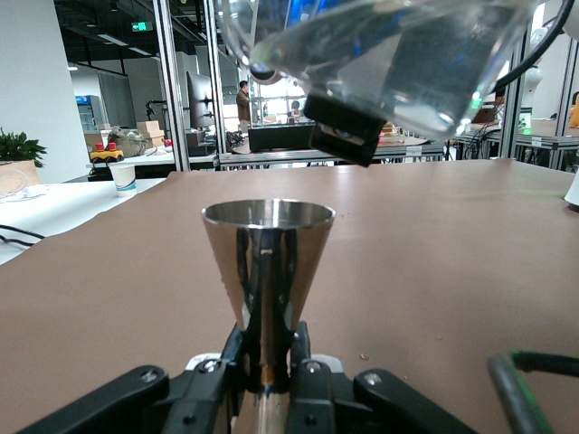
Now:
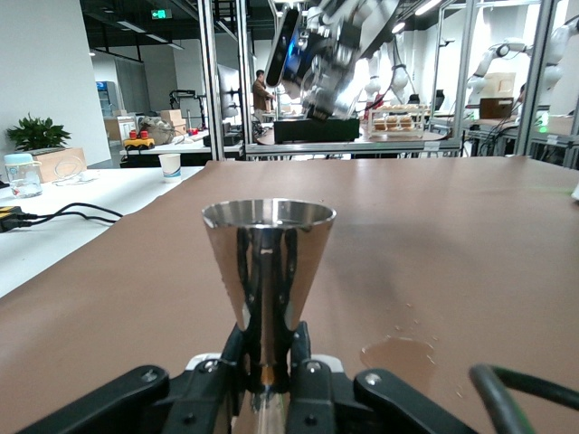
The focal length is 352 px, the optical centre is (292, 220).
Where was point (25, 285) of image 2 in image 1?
out of view
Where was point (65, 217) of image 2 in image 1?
out of view
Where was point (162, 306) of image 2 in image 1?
[24, 364]
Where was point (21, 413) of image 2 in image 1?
out of view
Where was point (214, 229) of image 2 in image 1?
moved
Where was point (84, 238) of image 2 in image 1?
out of view
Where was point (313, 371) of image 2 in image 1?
on the gripper
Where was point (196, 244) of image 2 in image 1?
[115, 271]
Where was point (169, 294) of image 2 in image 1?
[44, 344]
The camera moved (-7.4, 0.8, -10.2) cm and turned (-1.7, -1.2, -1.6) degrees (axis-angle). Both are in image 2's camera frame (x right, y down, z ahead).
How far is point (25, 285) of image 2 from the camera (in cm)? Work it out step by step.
In image 1: out of view, so can't triangulate
Depth ≈ 46.7 cm
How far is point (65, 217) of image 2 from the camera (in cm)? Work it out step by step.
In image 1: out of view, so can't triangulate
Depth ≈ 77.8 cm
